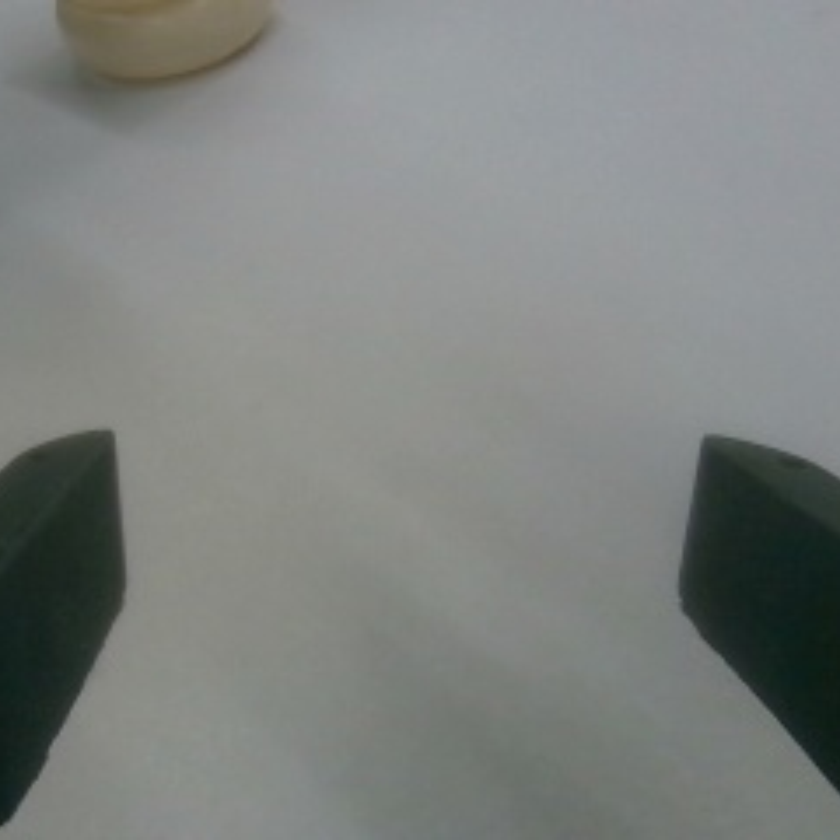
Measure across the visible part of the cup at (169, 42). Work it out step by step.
Physical size ≈ 8.5 cm
Endpoints: (68, 42), (253, 42)
Size in the image = 253 - 68 = 185 px
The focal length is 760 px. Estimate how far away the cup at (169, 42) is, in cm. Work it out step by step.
Distance from the camera = focal length × physical size / size in the image = 760 × 8.5 / 185 = 34.9 cm
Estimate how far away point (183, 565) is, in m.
0.186
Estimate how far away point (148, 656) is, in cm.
17.2
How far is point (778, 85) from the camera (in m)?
0.284
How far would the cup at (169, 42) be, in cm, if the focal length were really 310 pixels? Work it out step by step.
Distance from the camera = focal length × physical size / size in the image = 310 × 8.5 / 185 = 14.2 cm
